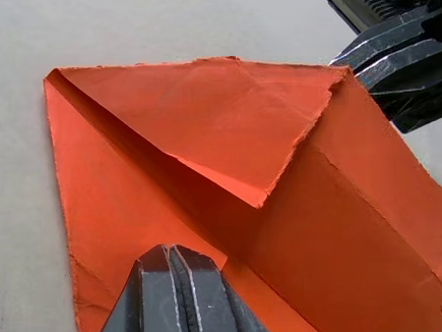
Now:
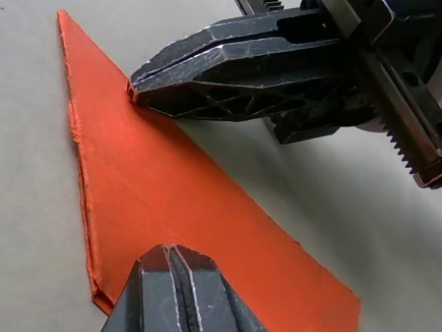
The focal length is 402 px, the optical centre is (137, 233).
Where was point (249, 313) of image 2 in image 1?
on the gripper
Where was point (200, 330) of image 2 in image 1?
on the gripper
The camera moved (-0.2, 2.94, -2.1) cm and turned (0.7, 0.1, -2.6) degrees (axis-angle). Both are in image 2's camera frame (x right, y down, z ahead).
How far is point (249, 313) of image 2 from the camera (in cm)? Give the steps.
In image 1: it moves with the camera, so can't triangulate
Depth by eye ≈ 7.2 cm
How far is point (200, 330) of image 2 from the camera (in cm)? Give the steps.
In image 1: it moves with the camera, so can't triangulate
Depth by eye ≈ 6.5 cm
